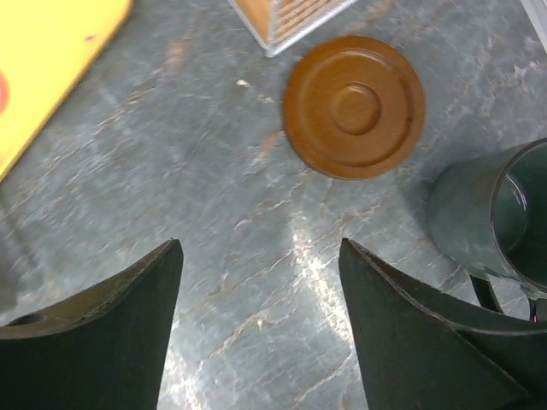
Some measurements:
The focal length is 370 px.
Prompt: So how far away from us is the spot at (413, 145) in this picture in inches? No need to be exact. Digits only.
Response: 11

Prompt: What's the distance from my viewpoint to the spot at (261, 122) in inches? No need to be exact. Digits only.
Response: 11

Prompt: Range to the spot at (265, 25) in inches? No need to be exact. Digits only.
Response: 11

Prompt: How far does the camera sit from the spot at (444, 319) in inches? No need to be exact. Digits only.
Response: 3

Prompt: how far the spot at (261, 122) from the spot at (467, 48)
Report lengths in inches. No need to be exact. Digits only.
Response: 7

